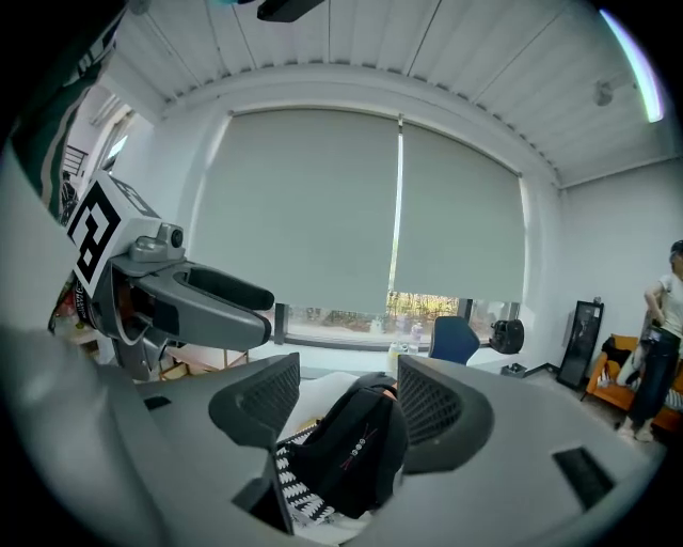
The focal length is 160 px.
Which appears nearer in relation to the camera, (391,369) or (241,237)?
(391,369)

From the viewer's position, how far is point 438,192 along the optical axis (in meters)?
1.302

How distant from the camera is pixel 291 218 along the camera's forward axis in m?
1.236

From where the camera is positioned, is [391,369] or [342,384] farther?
[391,369]

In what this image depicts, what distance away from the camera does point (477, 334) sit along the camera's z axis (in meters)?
1.610

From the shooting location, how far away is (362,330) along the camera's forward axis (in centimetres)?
146.5

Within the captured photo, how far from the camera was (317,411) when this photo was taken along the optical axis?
0.770m

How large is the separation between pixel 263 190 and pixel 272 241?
1.549ft

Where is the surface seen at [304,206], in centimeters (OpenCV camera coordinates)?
(-32.3, -53.9, 123.8)

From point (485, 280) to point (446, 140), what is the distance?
1.576 m

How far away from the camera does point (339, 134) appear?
1.234m

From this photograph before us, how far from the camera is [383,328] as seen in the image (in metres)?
1.476

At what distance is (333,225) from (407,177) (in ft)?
2.672

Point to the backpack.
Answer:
(358,449)

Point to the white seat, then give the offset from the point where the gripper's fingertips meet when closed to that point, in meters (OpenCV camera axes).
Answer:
[319,390], offset (-0.151, 0.697, 0.782)

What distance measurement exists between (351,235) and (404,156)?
0.951 metres

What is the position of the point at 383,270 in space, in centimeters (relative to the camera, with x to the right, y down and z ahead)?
(32.0, -1.6, 128.8)

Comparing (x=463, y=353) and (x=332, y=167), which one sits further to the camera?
(x=332, y=167)

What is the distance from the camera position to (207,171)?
3.829 ft
